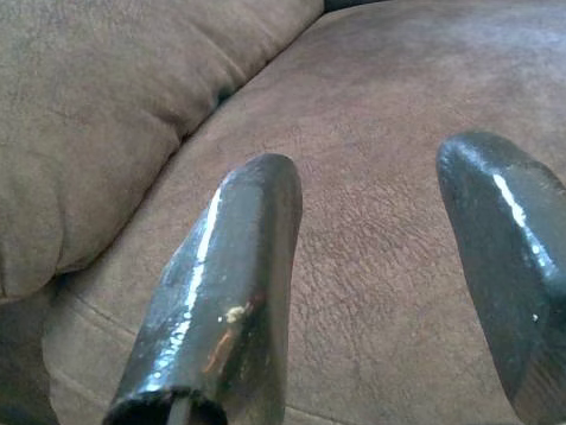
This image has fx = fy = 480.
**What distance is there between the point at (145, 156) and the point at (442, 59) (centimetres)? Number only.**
20.6

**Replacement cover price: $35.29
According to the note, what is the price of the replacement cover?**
The replacement cover costs $35.29.

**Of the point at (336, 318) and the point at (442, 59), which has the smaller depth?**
point at (336, 318)

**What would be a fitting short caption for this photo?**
Gripper over a brown couch

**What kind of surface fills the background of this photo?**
It is the brown, suede-like upholstery of a sofa or similar padded seat.

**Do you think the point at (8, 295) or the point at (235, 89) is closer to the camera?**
point at (8, 295)

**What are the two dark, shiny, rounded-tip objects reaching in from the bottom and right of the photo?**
They are the fingers of a gripper.

